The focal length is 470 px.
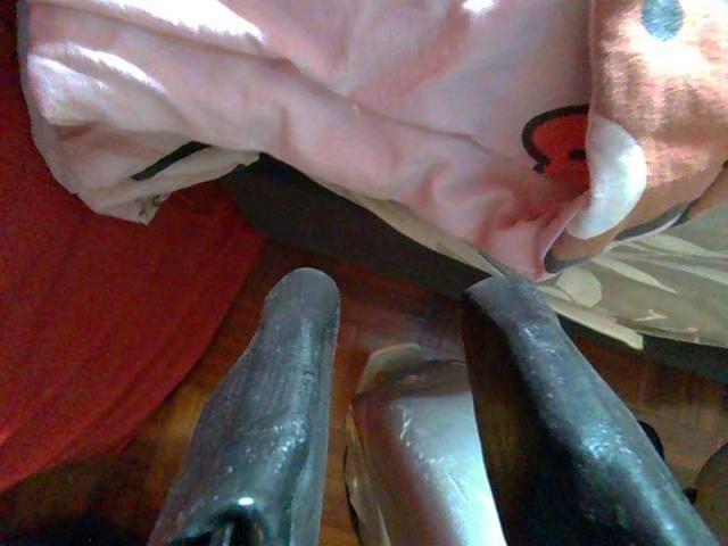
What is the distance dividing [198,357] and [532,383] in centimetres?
52.0

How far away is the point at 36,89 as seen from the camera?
0.170m

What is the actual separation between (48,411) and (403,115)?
0.333 metres

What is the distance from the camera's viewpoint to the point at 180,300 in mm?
436

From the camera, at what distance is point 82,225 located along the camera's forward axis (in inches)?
12.31

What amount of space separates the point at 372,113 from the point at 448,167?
0.034 meters

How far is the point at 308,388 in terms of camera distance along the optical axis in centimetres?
6.3

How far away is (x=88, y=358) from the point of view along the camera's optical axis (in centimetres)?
34.9

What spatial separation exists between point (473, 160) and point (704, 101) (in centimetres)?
7.0

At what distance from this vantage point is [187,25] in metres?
0.154

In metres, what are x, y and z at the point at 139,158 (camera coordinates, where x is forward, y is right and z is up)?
(0.255, -0.128, 0.059)

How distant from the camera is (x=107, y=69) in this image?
16.4 cm

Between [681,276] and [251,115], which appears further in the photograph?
[681,276]

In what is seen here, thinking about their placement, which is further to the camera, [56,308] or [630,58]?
[56,308]

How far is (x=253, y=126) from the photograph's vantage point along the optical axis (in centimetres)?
18.3

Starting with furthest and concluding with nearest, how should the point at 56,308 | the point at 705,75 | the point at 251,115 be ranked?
the point at 56,308 → the point at 251,115 → the point at 705,75

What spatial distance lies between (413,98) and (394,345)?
43.6cm

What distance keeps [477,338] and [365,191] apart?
0.115 meters

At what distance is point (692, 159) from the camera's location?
0.400 ft

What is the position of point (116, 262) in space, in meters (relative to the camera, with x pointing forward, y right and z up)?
(0.346, -0.190, 0.002)

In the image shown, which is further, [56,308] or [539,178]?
[56,308]

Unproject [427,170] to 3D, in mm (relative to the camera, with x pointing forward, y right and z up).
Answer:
(175, 22, 36)

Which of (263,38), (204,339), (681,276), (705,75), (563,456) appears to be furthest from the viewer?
(204,339)
